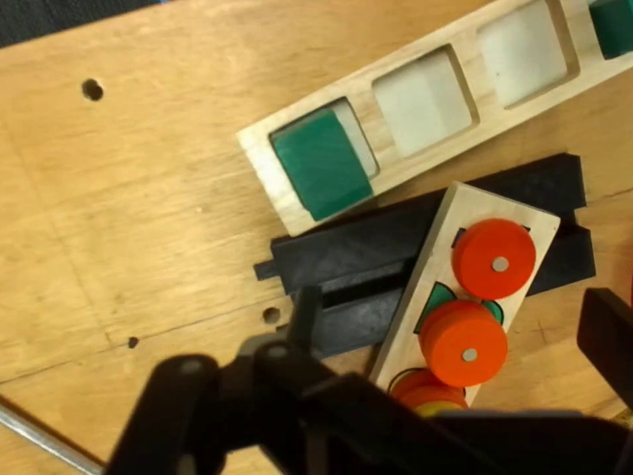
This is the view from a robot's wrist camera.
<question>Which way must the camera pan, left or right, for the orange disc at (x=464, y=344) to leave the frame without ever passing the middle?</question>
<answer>Left.</answer>
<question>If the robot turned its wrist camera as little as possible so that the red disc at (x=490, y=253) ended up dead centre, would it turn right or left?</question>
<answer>Right.</answer>
